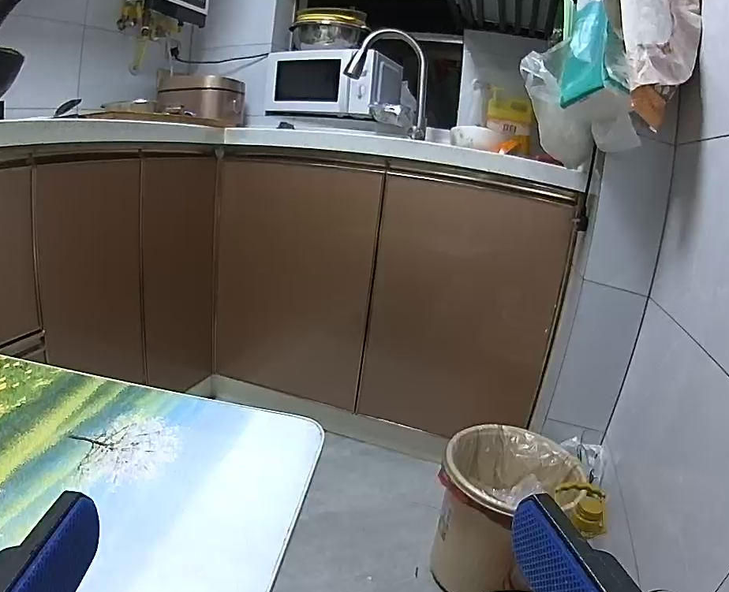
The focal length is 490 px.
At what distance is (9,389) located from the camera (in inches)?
18.94

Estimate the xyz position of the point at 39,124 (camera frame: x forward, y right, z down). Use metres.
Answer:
(0.649, -0.529, -0.311)

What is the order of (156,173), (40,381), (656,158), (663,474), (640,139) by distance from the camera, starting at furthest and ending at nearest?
(156,173) → (656,158) → (640,139) → (663,474) → (40,381)

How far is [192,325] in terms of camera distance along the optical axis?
1.249 meters

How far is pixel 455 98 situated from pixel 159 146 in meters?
1.099

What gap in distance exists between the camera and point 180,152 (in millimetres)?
1060

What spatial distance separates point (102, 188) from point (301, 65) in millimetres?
1046

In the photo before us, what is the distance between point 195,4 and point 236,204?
94.3 cm

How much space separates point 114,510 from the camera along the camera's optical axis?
338mm

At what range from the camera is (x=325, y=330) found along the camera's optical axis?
1248 millimetres

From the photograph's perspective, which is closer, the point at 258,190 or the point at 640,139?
the point at 640,139

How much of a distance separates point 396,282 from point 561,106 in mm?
566

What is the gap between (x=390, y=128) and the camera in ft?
5.167

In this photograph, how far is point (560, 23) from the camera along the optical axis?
37.80 inches

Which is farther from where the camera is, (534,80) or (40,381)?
(534,80)

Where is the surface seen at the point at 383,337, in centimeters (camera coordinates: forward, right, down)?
(120.6, 4.8, 10.3)

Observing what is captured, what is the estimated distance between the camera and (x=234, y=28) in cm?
166.7
